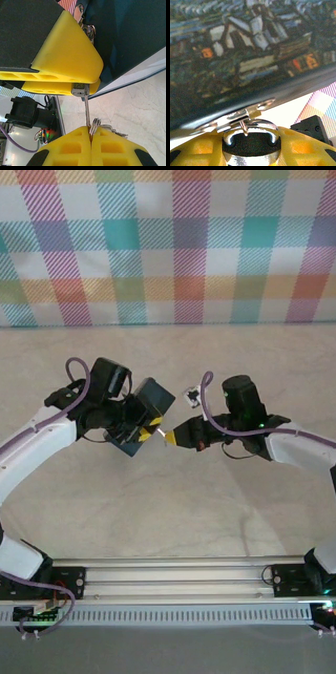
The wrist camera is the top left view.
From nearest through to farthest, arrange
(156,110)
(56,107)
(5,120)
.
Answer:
(156,110)
(5,120)
(56,107)

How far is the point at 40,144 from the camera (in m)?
0.489

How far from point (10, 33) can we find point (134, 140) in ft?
0.775

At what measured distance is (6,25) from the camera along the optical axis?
6.5 centimetres

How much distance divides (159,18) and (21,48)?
0.211 feet

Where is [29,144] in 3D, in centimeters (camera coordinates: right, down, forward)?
(-22.8, 26.2, 58.6)

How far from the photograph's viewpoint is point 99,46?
0.104 metres

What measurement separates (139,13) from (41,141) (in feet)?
1.649

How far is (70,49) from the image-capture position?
0.223 feet

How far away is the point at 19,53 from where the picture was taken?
6.3 cm

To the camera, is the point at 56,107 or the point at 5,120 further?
the point at 56,107

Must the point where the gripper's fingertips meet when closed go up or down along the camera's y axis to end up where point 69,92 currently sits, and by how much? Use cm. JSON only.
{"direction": "up", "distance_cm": 2.8}

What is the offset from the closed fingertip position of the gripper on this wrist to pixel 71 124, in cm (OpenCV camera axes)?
(-4.0, 8.4, 30.1)

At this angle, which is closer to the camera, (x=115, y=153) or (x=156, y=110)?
(x=115, y=153)

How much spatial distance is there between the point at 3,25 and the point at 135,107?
238mm

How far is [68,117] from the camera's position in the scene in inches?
16.36

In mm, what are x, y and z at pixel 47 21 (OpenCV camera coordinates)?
(-17, -29, 66)

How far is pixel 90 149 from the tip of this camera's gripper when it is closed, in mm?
30

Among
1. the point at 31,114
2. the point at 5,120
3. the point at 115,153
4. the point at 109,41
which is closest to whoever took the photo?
the point at 115,153

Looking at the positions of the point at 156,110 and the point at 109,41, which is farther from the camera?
the point at 156,110

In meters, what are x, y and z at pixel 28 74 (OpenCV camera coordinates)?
(-0.029, -0.004, 0.074)

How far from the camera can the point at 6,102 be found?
38.4cm

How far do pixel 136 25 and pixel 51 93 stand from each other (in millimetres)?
82

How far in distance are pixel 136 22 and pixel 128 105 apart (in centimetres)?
21.2

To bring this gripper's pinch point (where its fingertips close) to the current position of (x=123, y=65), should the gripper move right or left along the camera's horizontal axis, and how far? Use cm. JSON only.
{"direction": "right", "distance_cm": 2.0}

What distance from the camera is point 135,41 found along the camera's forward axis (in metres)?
0.074

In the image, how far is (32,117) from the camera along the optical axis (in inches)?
16.25
